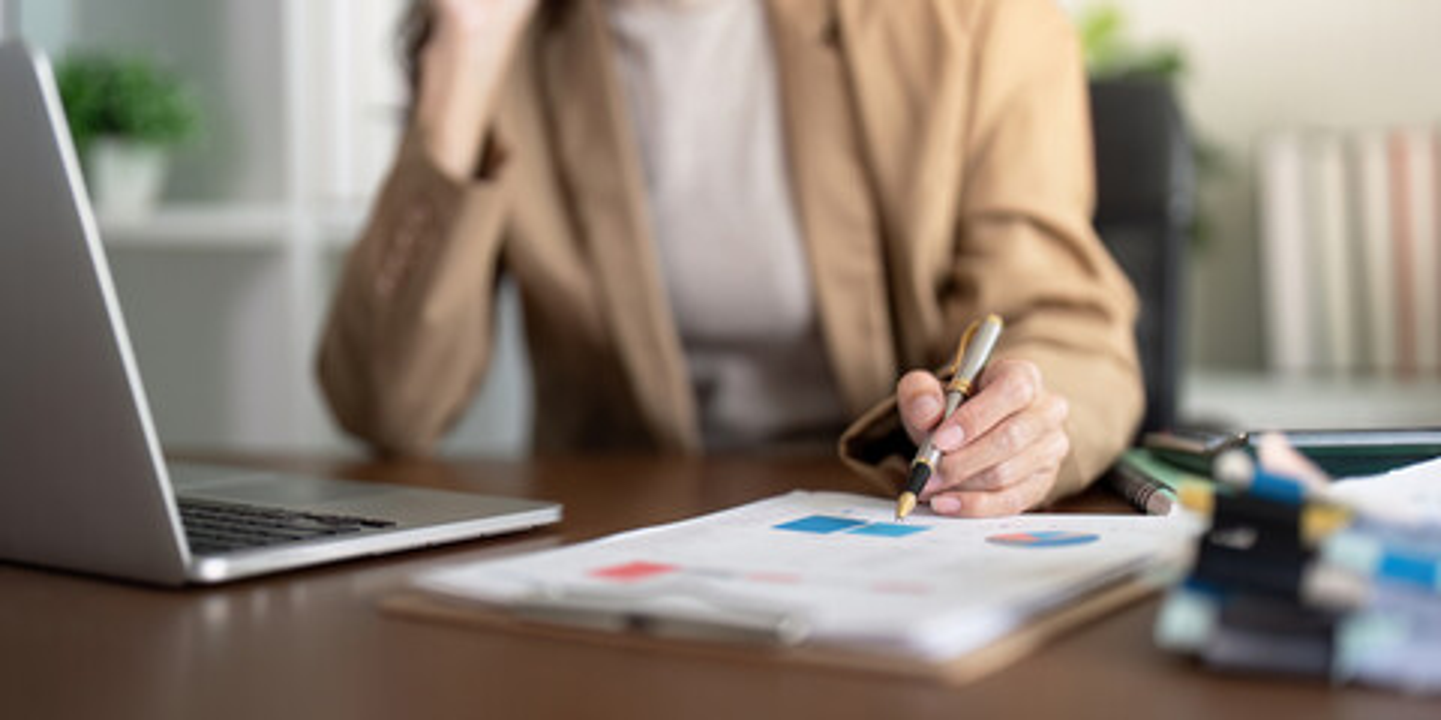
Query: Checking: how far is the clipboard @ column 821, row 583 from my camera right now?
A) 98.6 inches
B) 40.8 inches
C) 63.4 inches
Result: B
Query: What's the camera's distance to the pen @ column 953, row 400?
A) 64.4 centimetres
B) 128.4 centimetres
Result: B
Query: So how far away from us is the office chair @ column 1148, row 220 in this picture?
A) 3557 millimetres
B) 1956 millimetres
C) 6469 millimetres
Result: B
